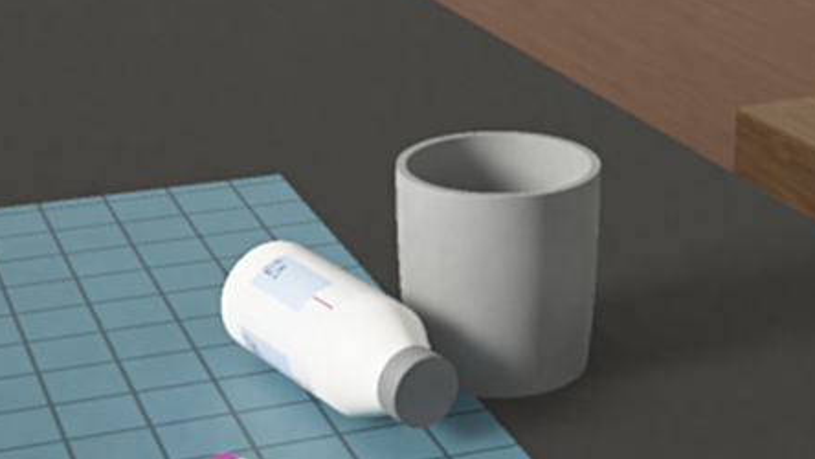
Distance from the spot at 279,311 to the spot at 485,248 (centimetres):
9.0 cm
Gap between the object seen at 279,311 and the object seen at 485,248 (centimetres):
0.7 cm
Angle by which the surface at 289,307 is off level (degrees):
50°
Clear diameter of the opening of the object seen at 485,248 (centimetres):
7.8 cm
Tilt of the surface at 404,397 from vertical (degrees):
1°
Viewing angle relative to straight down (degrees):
69°
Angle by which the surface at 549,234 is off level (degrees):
89°
